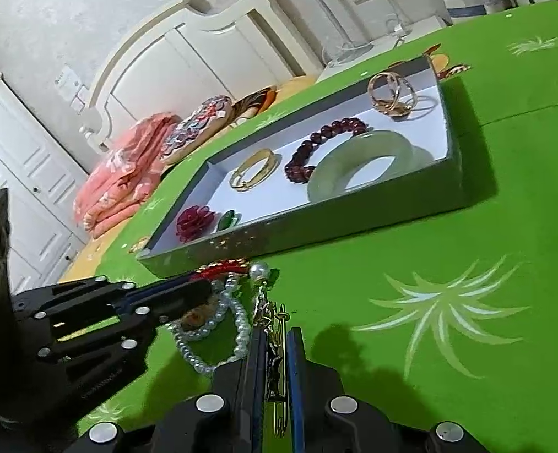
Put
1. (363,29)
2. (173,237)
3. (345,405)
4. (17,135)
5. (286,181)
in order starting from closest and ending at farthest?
1. (345,405)
2. (286,181)
3. (173,237)
4. (363,29)
5. (17,135)

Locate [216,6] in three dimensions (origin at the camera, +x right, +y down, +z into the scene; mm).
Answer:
(-263, -966, 1244)

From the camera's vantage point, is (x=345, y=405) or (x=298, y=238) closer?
(x=345, y=405)

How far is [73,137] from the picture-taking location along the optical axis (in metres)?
2.13

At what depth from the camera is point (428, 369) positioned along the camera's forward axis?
114mm

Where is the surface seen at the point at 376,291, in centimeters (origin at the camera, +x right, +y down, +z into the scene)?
(4.8, 3.1, 15.9)

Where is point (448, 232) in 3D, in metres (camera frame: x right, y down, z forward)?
(0.084, 0.001, 0.154)

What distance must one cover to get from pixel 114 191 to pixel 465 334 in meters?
1.59

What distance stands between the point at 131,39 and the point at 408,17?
4.144ft

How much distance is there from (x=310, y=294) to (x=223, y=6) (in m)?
1.47

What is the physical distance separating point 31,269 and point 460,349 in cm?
252.6

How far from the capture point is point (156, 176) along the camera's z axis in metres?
1.46

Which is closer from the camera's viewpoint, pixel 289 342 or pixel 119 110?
pixel 289 342

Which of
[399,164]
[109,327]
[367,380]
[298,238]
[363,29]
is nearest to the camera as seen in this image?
[367,380]

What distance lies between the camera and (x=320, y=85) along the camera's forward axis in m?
0.48

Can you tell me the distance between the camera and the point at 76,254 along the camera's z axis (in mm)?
2176

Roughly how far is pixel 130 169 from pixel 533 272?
1.53 m

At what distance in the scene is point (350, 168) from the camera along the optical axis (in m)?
0.24

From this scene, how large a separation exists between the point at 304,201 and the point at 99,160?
243.4 centimetres

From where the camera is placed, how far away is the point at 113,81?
162.1 cm

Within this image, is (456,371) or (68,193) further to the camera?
(68,193)

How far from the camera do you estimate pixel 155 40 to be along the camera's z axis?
138.3 centimetres

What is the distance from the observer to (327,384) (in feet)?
0.28
